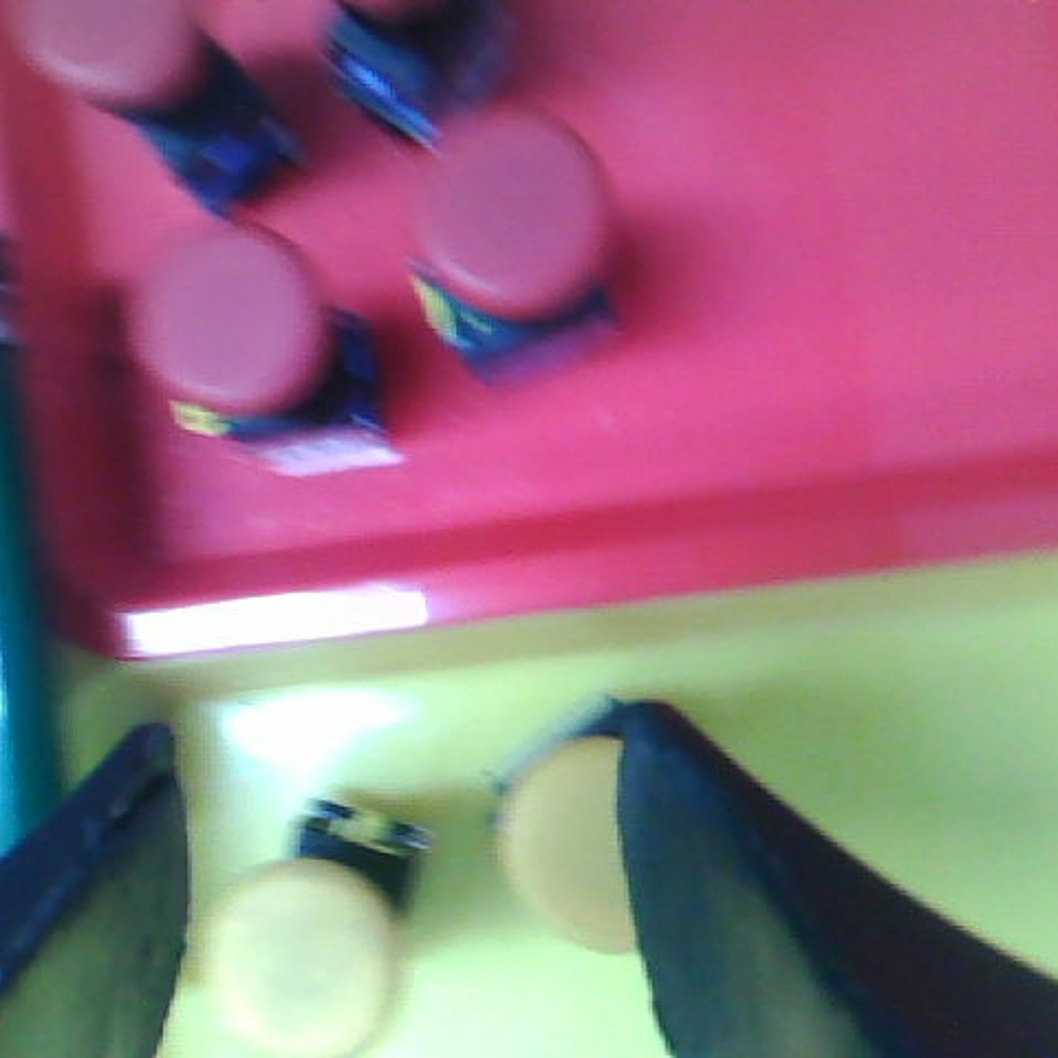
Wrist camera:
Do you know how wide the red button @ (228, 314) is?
I'd say 3.9 cm.
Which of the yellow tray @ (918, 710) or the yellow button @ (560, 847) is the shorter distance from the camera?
The yellow button.
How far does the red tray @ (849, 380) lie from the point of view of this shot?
Around 27.3 cm.
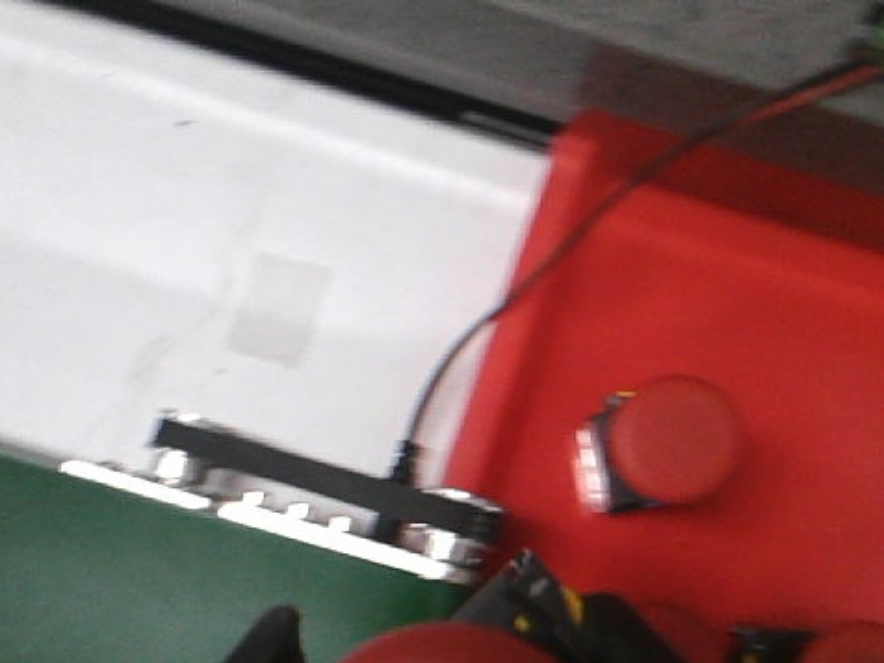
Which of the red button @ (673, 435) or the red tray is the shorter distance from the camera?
The red button.
